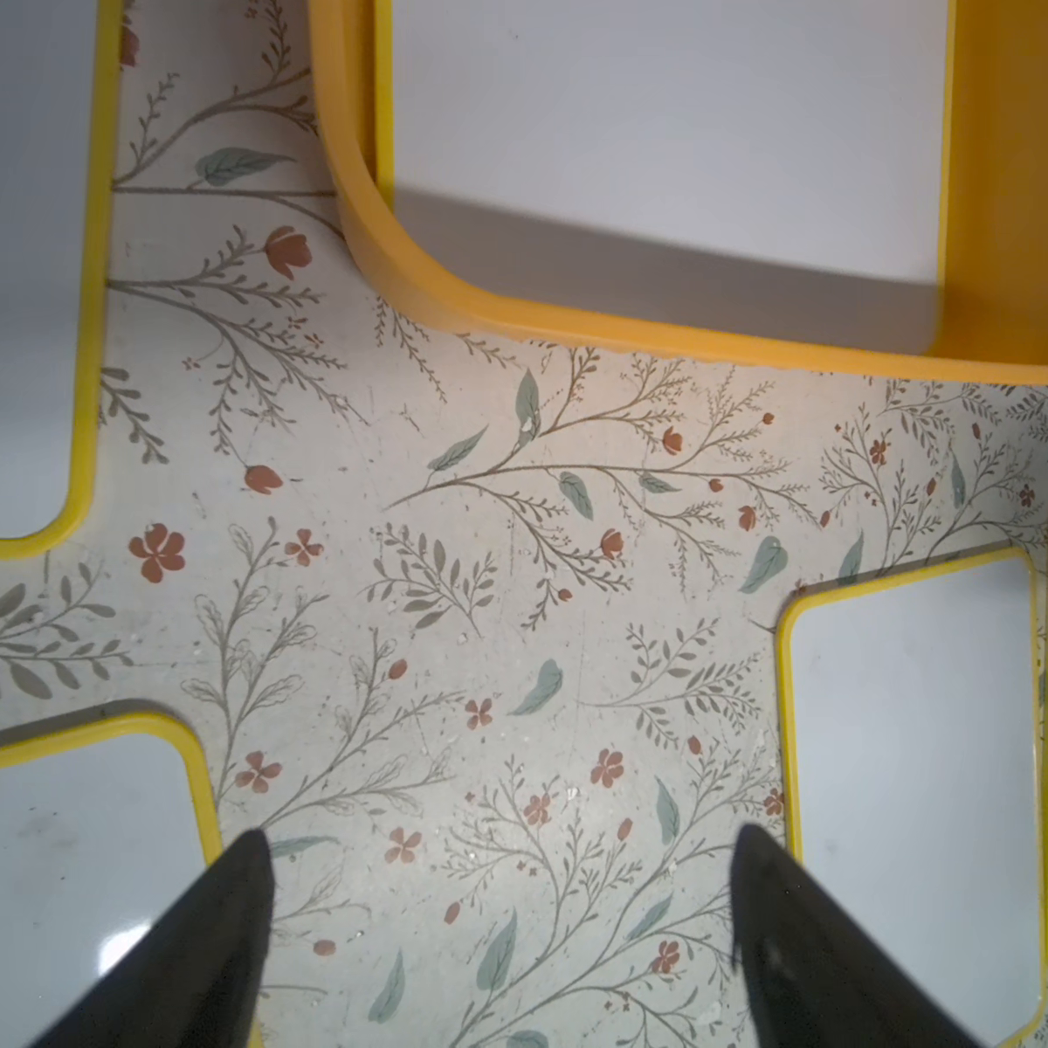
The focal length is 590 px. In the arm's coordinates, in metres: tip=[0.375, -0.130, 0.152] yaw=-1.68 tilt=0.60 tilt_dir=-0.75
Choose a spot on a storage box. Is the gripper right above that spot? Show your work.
Storage box: at (1036, 56)
Where the gripper would land: (362, 669)
Error right in the image ≈ 0.311 m
Error up in the image ≈ 0.258 m
Image right, in the arm's axes = (cos(yaw), sin(yaw)) = (cos(-1.68), sin(-1.68)) = (-0.109, -0.994)
Image up, in the arm's axes = (-sin(yaw), cos(yaw)) = (0.994, -0.109)
Move = error right · image right + error up · image up = 0.311 · (-0.109, -0.994) + 0.258 · (0.994, -0.109) = (0.223, -0.337) m
Goal = tip + move = (0.375, -0.130) + (0.223, -0.337) = (0.598, -0.467) m
Distance to move = √(0.223² + (-0.337)²) = 0.404 m
Lined up (within 0.02 m)? 0.404 ≥ 0.02, so no
